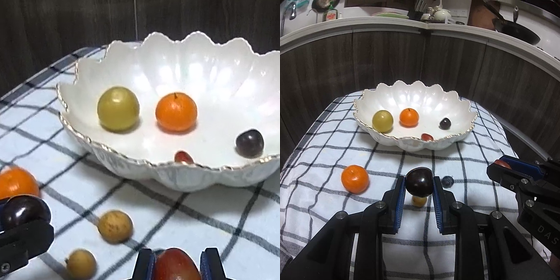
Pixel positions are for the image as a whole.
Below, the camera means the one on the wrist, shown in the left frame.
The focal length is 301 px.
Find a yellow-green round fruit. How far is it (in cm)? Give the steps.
Position in the image: (117, 109)
Edge pixels: (117, 86), (117, 132)
Apparent size = 132 − 86 = 46 px
Actual size ≈ 5.0 cm
Depth = focal length × actual size ÷ apparent size = 301 × 5.0 ÷ 46 = 32.7 cm
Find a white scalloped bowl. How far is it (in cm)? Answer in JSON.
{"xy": [270, 95], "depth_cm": 35.4}
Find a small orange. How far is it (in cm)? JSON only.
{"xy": [175, 112], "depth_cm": 31.2}
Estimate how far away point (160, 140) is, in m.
0.319
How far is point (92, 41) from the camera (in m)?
0.633
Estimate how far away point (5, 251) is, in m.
0.116
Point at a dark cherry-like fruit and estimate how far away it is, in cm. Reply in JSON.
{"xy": [249, 143], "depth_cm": 29.1}
